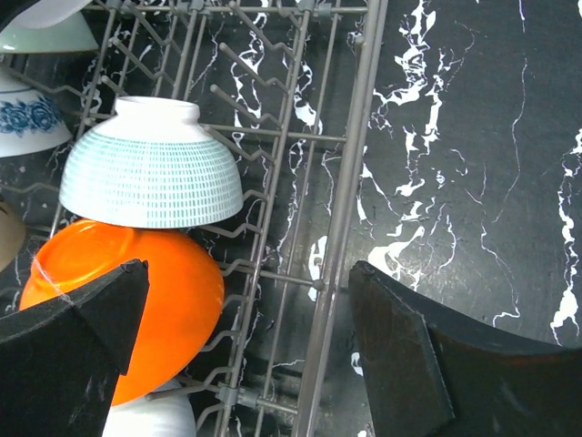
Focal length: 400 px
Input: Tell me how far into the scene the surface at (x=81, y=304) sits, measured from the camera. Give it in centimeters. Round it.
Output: 9 centimeters
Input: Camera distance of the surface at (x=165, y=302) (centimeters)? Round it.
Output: 19 centimeters
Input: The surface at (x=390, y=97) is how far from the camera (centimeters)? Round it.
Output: 33 centimeters
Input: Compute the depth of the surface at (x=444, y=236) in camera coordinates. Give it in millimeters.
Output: 308 millimeters
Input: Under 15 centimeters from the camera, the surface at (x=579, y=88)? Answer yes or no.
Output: no
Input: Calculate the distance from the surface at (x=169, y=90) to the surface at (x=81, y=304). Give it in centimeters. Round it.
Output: 31 centimeters
